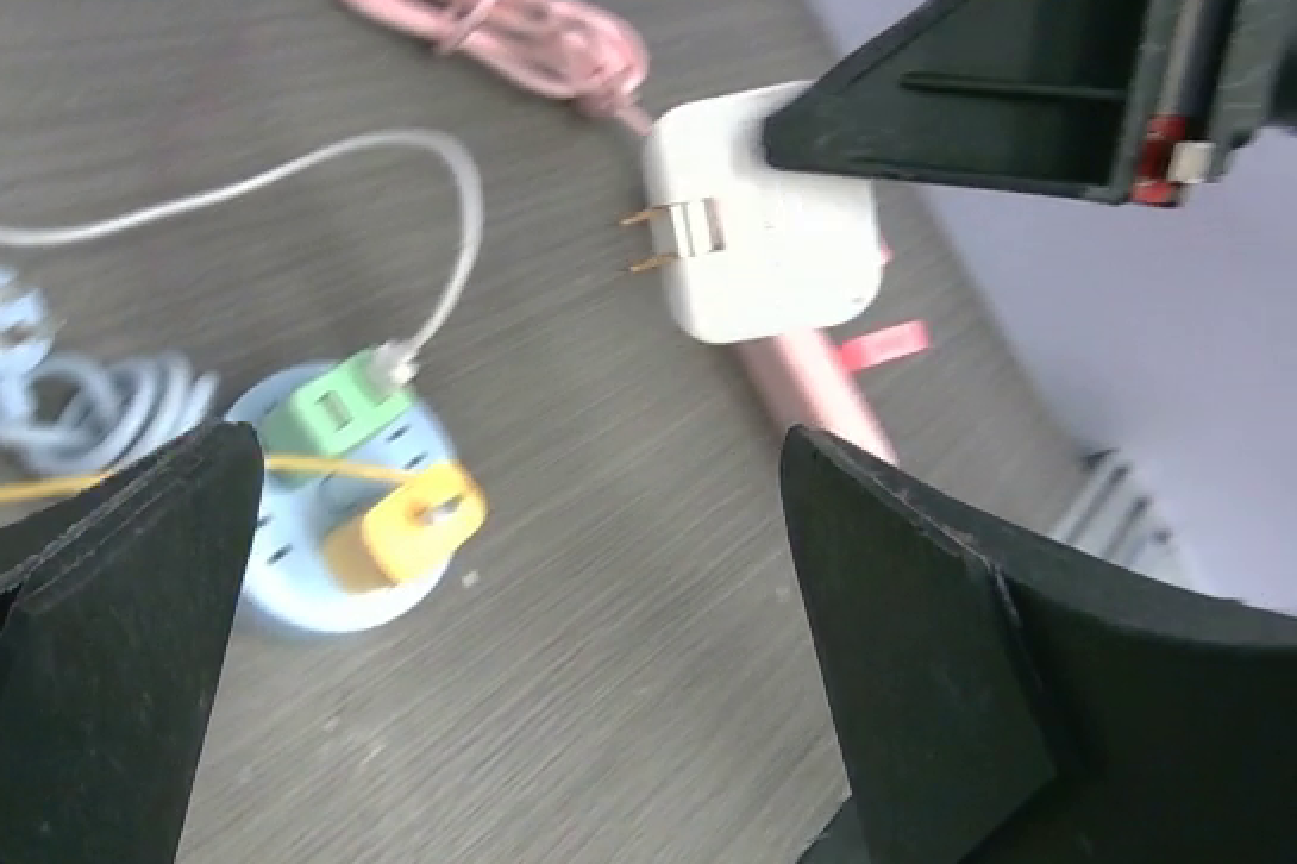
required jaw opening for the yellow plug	3cm
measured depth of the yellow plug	31cm
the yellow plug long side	6cm
